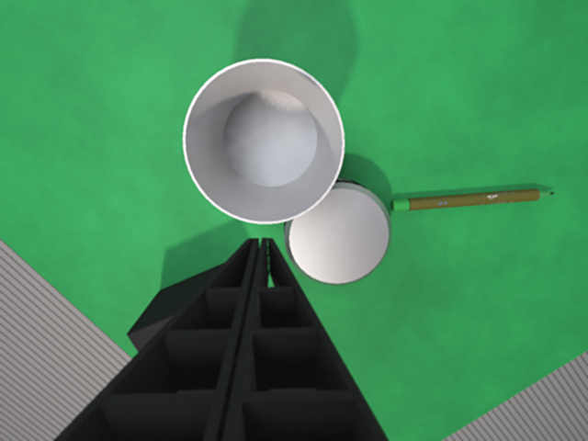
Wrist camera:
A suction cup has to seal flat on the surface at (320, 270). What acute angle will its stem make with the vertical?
approximately 0°

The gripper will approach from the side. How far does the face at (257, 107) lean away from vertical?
approximately 90°

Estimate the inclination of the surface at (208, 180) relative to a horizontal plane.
approximately 88°

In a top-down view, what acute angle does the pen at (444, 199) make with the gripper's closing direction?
approximately 3°

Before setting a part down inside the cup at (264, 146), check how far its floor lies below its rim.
approximately 0.10 metres

